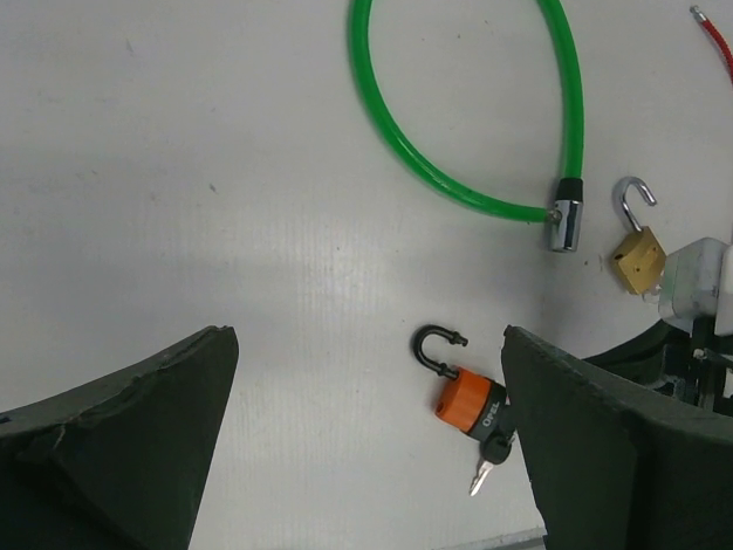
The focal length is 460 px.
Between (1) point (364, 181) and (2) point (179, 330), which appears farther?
(1) point (364, 181)

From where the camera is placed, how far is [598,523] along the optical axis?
0.275ft

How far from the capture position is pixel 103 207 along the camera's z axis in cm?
26.6

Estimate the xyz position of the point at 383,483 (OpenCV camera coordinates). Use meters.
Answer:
(0.013, 0.156, 0.339)

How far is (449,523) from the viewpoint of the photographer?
36.1 cm

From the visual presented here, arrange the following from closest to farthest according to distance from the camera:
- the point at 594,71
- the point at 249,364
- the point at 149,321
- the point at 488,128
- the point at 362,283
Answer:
the point at 149,321
the point at 249,364
the point at 362,283
the point at 488,128
the point at 594,71

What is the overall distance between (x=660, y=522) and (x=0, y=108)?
1.073 ft

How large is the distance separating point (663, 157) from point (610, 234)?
0.091 meters

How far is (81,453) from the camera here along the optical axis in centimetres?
7.2

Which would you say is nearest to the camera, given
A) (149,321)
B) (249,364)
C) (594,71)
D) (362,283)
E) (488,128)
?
(149,321)

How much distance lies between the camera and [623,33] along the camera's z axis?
38.6cm

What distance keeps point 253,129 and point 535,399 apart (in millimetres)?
243

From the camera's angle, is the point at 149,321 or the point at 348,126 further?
the point at 348,126

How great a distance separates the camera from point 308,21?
0.298 meters

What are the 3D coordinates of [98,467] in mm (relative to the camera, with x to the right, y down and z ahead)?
(-45, 33, 77)

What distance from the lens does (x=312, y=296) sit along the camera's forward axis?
311 millimetres

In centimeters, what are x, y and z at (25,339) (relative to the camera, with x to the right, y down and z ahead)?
(-19.4, 3.7, 25.7)

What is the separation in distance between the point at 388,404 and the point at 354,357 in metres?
0.046

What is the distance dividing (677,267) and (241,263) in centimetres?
24.5

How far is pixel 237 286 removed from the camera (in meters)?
0.294

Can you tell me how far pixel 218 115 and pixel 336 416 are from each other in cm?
21.4

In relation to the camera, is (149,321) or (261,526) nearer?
(149,321)

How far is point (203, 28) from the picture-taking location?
0.277 meters
